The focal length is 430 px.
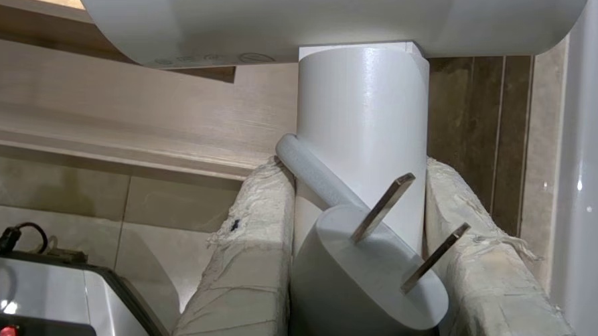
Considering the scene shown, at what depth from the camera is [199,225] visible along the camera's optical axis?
0.989 meters

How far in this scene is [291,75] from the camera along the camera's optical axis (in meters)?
0.803

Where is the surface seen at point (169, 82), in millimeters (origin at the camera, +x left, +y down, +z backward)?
(222, -145, -764)

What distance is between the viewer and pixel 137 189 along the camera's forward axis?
0.975 m

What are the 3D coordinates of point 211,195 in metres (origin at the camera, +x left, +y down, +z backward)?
(0.200, 0.062, -0.998)

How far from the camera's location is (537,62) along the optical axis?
0.527 m

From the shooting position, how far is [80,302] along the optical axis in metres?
0.714

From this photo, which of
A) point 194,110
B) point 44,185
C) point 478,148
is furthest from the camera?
point 44,185

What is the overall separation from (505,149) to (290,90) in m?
0.391

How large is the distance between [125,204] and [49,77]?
1.074 ft

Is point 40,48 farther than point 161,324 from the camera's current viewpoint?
No

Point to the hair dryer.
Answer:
(326,2)

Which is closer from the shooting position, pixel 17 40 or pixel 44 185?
pixel 17 40

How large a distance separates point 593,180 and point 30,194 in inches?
40.14

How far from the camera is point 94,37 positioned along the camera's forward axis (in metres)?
0.697

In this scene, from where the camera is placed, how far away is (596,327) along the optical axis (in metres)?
0.455

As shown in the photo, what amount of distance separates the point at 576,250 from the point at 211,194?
0.739 meters

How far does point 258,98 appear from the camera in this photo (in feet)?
2.583
